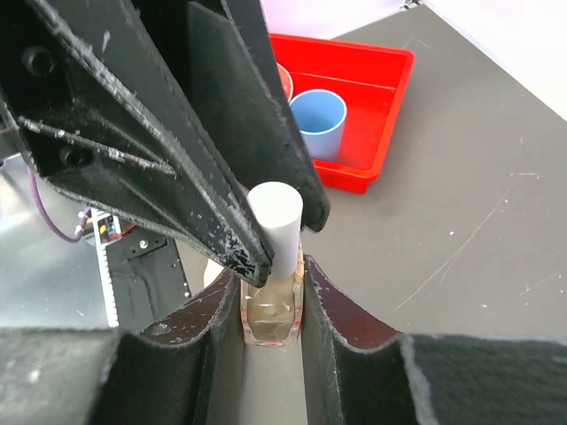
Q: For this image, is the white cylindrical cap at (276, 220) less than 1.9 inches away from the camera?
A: no
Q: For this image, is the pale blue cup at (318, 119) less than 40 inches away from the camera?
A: yes
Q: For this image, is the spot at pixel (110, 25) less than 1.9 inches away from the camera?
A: no
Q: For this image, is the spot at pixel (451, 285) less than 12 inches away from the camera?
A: no
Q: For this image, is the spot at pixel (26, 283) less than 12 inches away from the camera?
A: no
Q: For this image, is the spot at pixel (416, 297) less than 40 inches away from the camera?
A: yes
